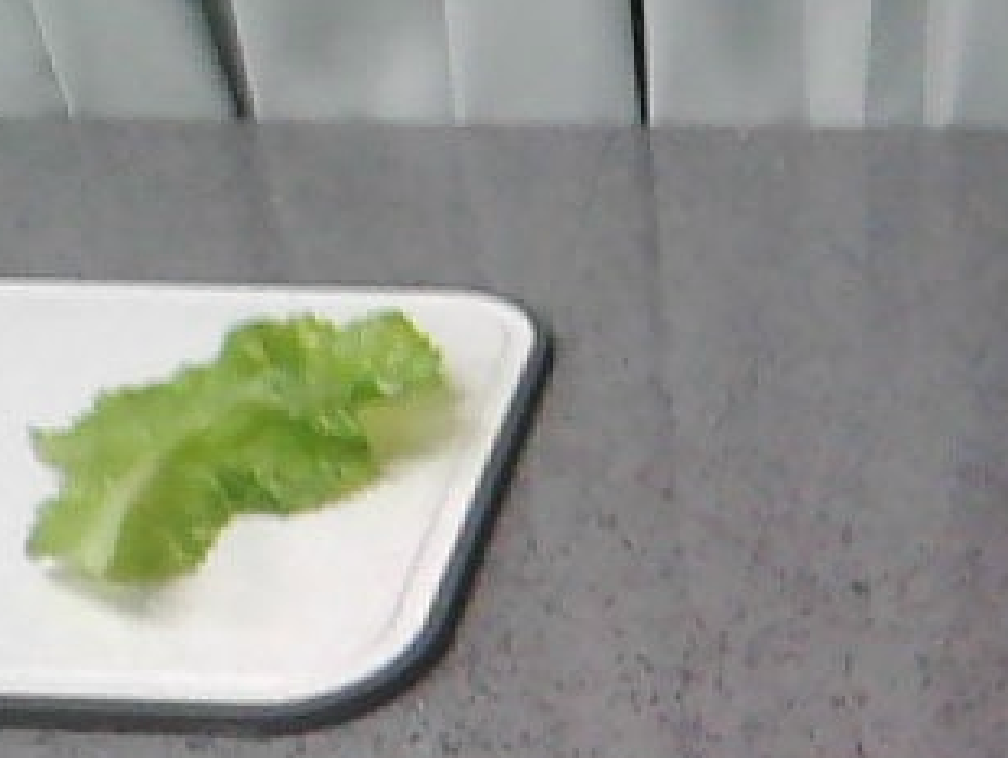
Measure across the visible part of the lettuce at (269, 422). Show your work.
Actual span ≈ 14.0 cm
Endpoints: (29, 536), (432, 345)
Span in pixels = sqrt((432 - 29)^2 + (536 - 345)^2) = 446 px
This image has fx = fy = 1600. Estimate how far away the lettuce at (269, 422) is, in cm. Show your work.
Depth = focal length * actual span / span in pixels = 1600 * 14.0 / 446 = 50.2 cm
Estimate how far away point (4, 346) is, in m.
0.59
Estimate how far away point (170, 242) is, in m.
0.67
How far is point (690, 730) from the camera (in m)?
0.43
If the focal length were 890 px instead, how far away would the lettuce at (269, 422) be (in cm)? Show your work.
Depth = focal length * actual span / span in pixels = 890 * 14.0 / 446 = 27.9 cm
